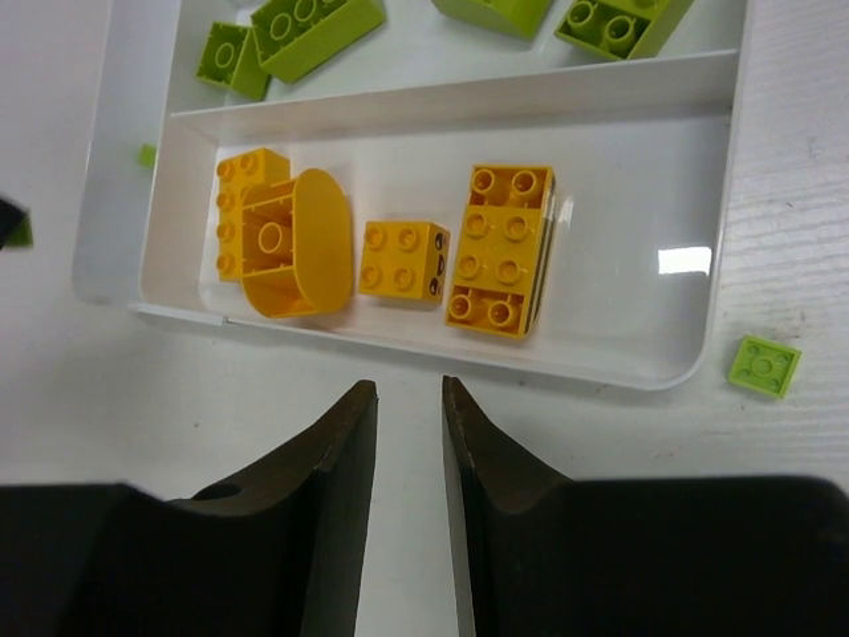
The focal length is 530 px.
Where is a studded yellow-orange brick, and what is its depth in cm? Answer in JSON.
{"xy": [405, 252], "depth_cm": 21.3}
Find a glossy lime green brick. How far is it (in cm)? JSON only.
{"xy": [620, 29], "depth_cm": 18.1}
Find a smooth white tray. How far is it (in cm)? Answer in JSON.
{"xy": [634, 133], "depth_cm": 19.3}
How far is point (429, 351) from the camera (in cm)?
20.8
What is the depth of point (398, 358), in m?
0.24
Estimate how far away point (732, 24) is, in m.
0.18
